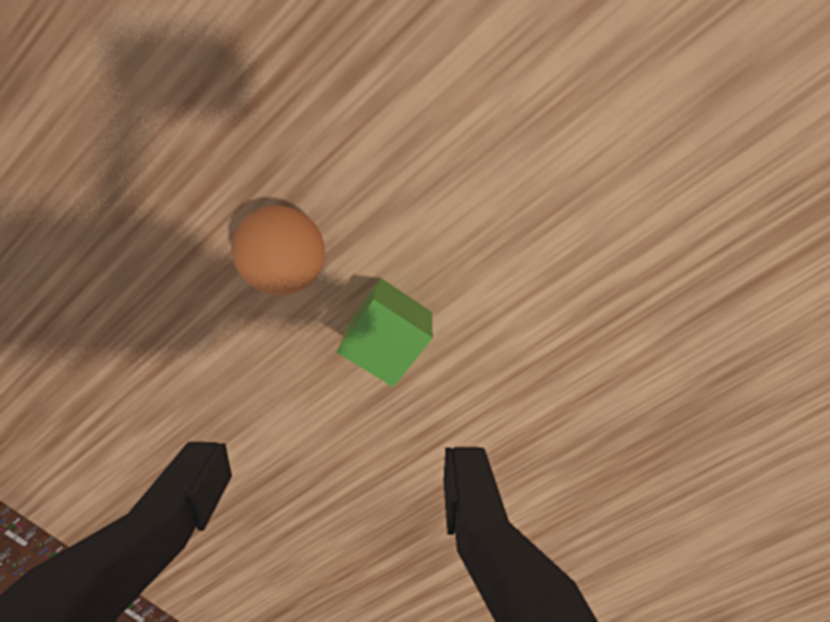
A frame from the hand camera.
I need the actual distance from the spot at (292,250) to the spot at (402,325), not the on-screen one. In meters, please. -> 0.06 meters
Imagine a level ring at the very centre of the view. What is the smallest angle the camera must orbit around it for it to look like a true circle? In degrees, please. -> 22 degrees
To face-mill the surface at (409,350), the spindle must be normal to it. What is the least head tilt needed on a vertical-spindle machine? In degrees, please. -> 0 degrees
